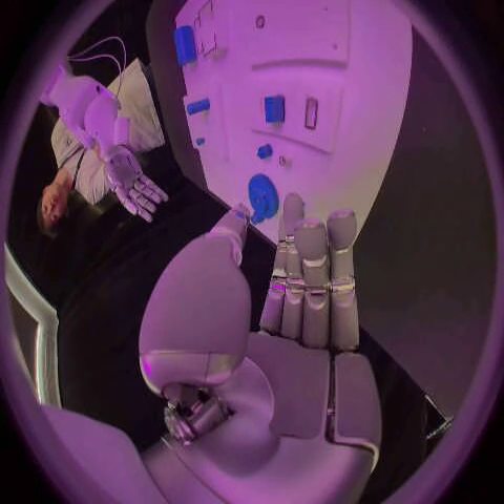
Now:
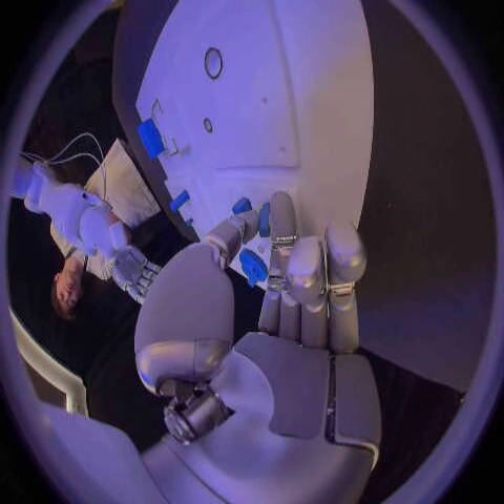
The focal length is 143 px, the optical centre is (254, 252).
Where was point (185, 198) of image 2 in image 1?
[204, 106]
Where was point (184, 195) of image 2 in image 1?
[204, 103]
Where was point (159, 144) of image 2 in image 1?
[191, 52]
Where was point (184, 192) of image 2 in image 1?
[205, 100]
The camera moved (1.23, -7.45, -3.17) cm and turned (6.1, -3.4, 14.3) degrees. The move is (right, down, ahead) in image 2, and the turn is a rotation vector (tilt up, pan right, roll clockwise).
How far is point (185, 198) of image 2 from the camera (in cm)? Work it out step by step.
Match in image 1: (204, 106)
Lens distortion: too large to triangulate
Estimated depth: about 24.4 cm
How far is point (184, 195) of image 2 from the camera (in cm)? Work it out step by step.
Match in image 1: (204, 103)
Lens distortion: too large to triangulate
Estimated depth: about 24.1 cm
